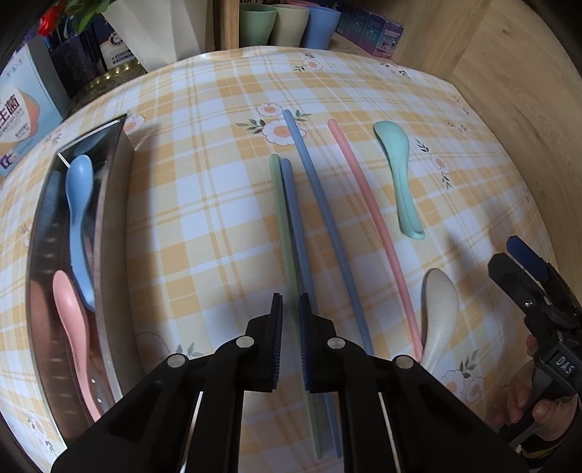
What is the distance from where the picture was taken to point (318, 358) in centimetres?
7.3

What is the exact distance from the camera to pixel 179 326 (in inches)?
4.69

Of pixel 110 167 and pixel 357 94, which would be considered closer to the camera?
pixel 110 167

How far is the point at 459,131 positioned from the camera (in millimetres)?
253

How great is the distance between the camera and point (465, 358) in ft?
0.416

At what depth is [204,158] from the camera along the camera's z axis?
165mm

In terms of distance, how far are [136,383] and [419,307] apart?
19.6 cm

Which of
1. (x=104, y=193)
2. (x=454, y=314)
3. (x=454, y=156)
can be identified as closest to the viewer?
(x=104, y=193)

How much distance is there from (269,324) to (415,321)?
0.365 ft

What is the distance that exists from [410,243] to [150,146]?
0.797 ft

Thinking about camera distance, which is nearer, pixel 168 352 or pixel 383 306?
pixel 168 352

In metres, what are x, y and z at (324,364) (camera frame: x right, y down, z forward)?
(0.012, 0.044, 0.071)

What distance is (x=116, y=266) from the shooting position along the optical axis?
11.1cm

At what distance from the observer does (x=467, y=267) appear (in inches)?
6.13

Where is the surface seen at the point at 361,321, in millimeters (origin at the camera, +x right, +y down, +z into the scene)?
(47, 51, 133)

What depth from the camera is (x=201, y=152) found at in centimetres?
16.7

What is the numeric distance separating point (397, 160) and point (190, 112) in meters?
0.208

